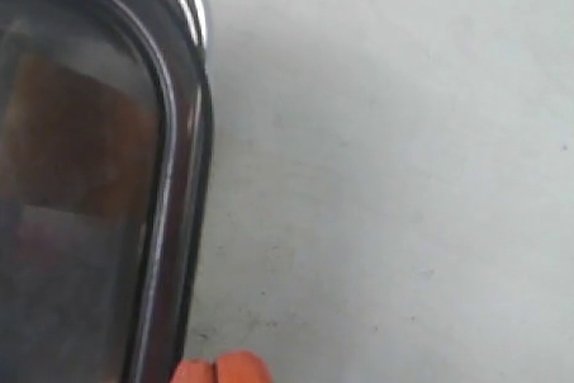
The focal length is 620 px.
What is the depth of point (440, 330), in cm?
18.8
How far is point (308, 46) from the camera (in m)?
0.192
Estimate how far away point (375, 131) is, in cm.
19.0
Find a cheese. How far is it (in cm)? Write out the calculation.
Location: (70, 131)
Edge pixels: (6, 123), (154, 157)
Size in the image = sqrt((154 - 6)^2 + (157 - 123)^2) = 152 px
True size ≈ 4.6 cm
Distance = focal length * true size / size in the image = 620 * 4.6 / 152 = 18.8 cm
